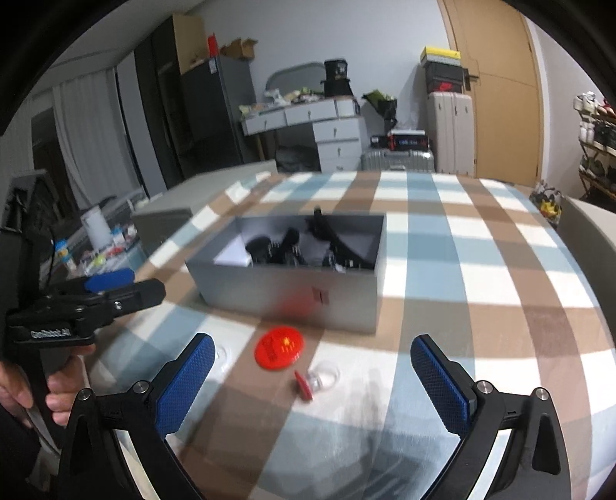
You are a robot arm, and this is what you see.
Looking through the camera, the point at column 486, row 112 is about 1.30 metres away.
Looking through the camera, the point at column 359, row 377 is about 0.16 metres away.
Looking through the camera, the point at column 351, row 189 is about 0.48 metres away.
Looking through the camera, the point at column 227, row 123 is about 1.66 metres away.
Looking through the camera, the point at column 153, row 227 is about 0.58 metres away.
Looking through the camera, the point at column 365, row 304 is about 0.17 metres away.
